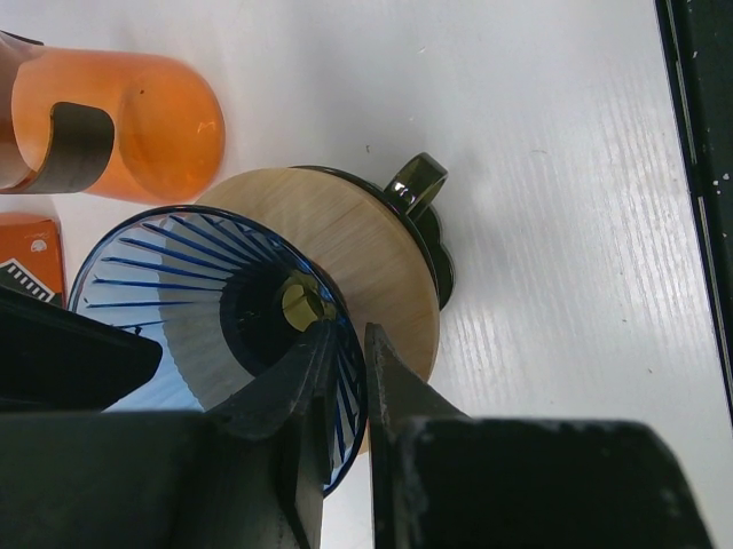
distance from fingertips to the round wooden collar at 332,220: 39 millimetres
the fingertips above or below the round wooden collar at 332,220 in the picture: below
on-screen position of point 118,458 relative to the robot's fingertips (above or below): below
